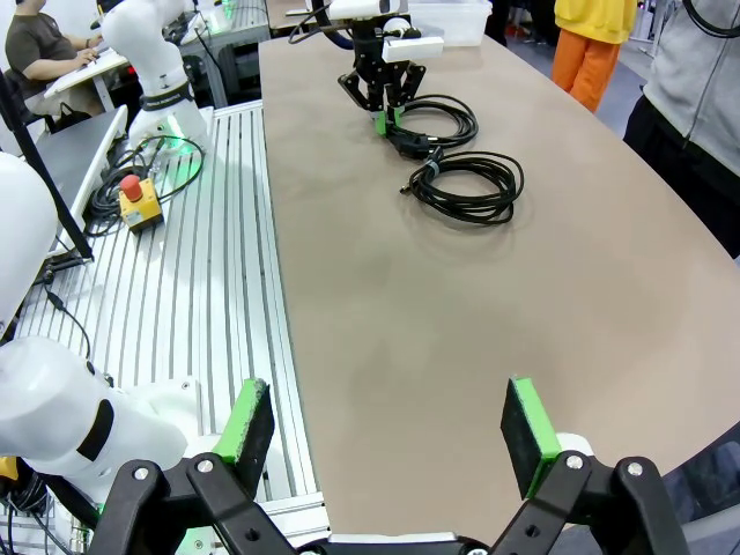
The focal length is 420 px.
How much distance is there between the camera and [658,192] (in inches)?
20.51

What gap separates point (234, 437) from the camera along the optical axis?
0.10 meters

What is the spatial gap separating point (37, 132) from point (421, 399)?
9.610ft

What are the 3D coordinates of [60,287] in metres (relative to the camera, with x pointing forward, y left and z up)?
(0.655, 0.606, 0.001)

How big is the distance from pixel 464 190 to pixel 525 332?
8.69 inches

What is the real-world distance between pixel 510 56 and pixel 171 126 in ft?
2.67

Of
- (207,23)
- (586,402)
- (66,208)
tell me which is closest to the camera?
(586,402)

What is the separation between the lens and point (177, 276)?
65.2cm

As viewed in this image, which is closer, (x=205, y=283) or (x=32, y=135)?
(x=205, y=283)

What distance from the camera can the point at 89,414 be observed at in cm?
28.8

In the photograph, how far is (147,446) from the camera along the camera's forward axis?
37.5 cm

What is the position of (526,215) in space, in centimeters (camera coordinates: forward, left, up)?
(49.1, -19.1, 9.0)

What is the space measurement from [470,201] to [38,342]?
459 mm

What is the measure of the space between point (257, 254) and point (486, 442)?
0.48 metres

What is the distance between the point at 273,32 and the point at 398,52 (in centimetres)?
166.9

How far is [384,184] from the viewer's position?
540 mm

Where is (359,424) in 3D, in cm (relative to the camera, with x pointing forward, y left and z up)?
(34.0, 1.1, -11.5)

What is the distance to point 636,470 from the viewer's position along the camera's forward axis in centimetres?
8.2

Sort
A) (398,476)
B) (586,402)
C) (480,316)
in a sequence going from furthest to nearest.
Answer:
(480,316)
(586,402)
(398,476)

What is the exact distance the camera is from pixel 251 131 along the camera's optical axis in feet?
3.10

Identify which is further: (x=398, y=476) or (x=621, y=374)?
(x=621, y=374)

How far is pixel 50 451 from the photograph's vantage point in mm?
249
